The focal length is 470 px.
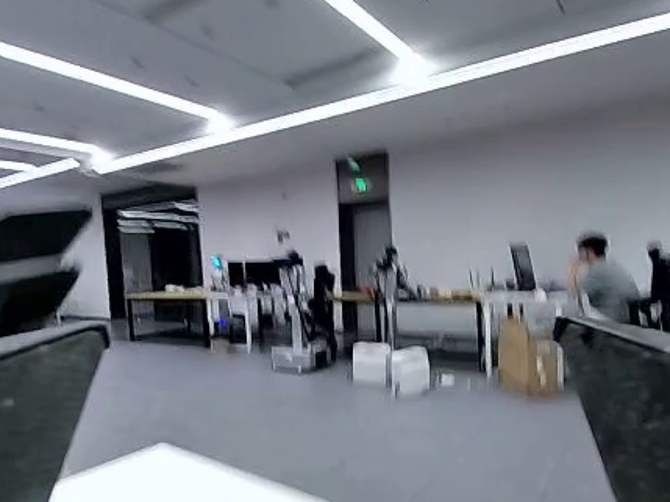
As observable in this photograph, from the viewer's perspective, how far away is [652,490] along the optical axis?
65 mm

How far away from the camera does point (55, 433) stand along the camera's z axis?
0.079 m

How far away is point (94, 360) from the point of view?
3.56 inches

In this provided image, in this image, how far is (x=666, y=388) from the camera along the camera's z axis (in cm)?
6.3

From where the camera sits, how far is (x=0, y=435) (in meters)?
0.066

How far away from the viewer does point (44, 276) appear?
17.5 centimetres
